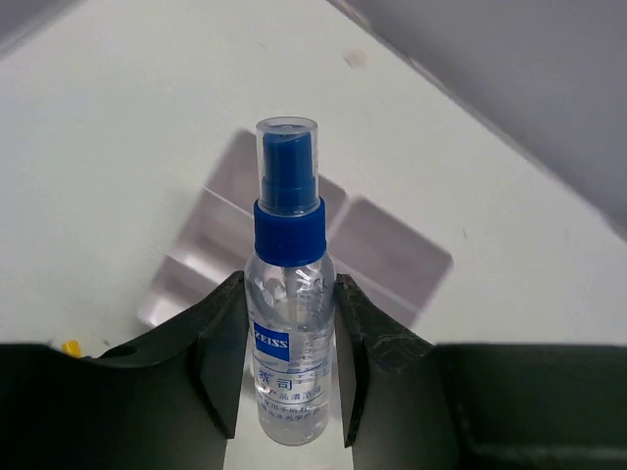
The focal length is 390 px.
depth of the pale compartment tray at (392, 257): 13.2 inches
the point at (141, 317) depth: 13.4 inches
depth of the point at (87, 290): 13.2 inches
